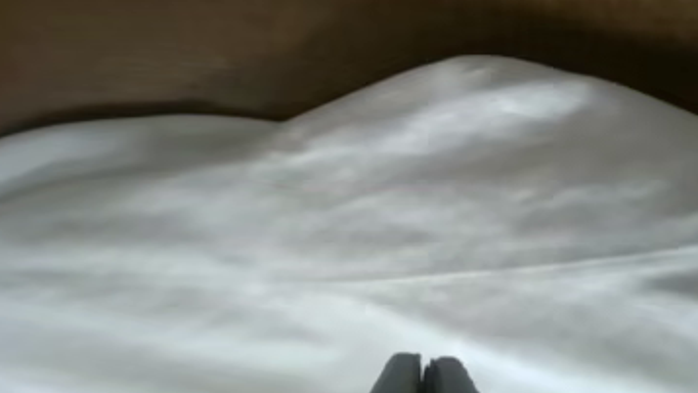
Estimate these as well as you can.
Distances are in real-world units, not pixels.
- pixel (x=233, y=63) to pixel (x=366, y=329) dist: 8.0 centimeters
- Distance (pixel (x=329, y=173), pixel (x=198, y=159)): 4.3 centimeters
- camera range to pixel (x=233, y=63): 17.4 centimeters
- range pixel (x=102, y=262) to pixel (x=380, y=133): 10.7 centimeters
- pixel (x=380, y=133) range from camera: 15.1 centimeters
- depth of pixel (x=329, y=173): 16.2 centimeters
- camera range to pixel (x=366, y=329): 17.3 centimeters
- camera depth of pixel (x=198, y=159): 18.3 centimeters
